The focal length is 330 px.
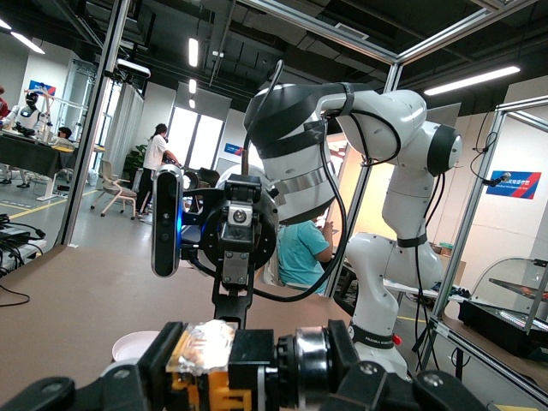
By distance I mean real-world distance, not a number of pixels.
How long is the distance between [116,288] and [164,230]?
2.724 ft

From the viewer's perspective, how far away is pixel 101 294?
0.955 m

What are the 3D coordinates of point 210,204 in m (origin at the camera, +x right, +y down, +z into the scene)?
(-0.075, -0.006, 0.375)

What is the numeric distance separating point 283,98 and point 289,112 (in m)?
0.022

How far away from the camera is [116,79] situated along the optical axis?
3.985 ft

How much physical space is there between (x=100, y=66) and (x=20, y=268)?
0.722 metres

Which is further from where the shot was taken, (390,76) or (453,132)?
(390,76)

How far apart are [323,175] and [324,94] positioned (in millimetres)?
128

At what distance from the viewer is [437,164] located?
2.091 feet

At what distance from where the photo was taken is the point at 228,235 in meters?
0.336

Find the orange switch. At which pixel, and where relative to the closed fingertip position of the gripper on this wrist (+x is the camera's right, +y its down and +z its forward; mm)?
(210, 360), offset (-16, -3, -36)

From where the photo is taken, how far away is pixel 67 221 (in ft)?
3.925

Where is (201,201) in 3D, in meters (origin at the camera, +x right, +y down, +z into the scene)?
(-0.088, -0.009, 0.387)

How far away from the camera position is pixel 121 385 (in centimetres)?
10.4

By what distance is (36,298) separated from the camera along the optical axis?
0.838 metres

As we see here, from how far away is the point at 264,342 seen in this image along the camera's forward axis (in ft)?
0.458

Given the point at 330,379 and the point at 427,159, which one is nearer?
the point at 330,379

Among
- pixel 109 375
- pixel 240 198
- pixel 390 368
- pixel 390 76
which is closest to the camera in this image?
pixel 109 375
